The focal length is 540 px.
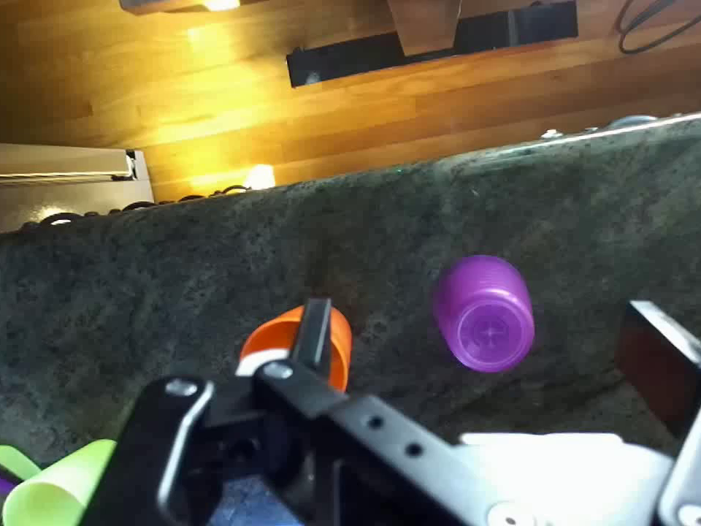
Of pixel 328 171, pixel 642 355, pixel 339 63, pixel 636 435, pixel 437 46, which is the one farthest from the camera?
pixel 328 171

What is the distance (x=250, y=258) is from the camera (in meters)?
0.453

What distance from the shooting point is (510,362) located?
1.143 ft

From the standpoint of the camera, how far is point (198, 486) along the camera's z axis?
0.344ft

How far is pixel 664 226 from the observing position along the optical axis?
0.396 m

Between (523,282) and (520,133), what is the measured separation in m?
1.007

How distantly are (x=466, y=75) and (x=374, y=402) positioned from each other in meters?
1.319

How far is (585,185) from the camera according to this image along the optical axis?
401 millimetres

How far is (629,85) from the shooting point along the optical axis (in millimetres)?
1244

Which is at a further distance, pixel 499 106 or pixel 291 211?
pixel 499 106

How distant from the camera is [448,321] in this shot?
362mm

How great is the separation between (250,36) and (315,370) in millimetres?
1387

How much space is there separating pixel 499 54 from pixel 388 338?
104.9 centimetres

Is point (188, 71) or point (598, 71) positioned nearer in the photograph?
point (598, 71)

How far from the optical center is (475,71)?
1288 mm

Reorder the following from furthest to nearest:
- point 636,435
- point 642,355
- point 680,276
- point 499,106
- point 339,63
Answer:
1. point 499,106
2. point 339,63
3. point 636,435
4. point 680,276
5. point 642,355

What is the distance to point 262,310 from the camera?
1.507ft

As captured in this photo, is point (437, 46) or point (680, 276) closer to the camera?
point (680, 276)

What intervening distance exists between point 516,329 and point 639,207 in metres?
0.149

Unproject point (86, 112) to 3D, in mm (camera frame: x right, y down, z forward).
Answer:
(-701, -399, 1459)

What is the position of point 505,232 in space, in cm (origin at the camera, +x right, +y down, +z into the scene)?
(12.2, -2.4, 41.6)

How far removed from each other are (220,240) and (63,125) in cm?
126.7

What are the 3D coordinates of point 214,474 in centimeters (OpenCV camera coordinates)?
(-2.8, 4.4, 11.3)
